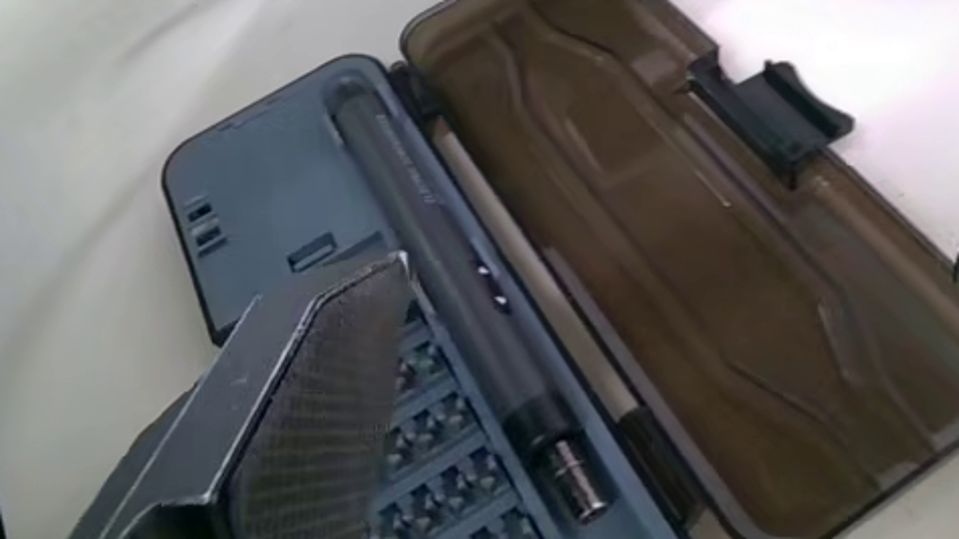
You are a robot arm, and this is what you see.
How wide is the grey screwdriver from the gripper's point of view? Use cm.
Approx. 1.5 cm

